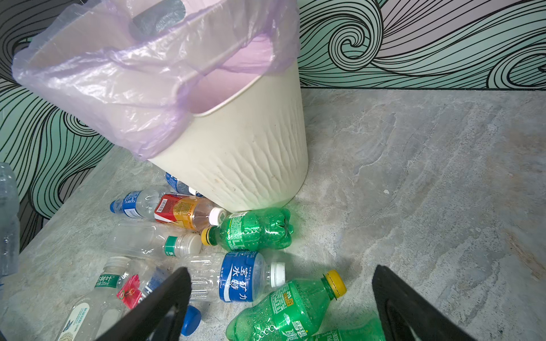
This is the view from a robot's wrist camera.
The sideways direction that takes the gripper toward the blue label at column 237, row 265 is left.
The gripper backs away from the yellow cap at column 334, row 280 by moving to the left.
